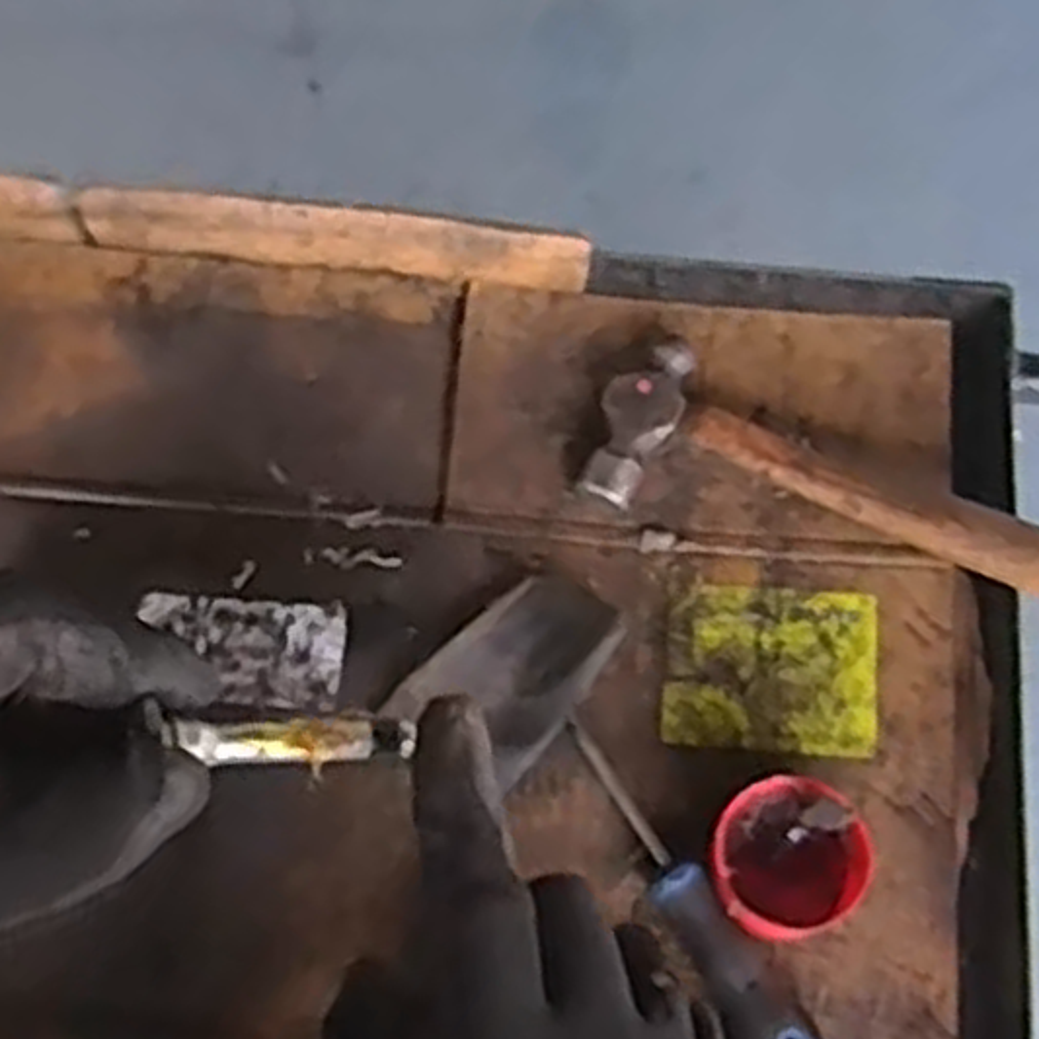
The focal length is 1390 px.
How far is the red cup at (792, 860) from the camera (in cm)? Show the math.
Edge pixels: (793, 774), (794, 945)
True span ≈ 7.5 cm
Apparent span = sqrt((794 - 793)^2 + (945 - 774)^2) = 171 px
Depth = focal length * true span / apparent span = 1390 * 7.5 / 171 = 61.0 cm
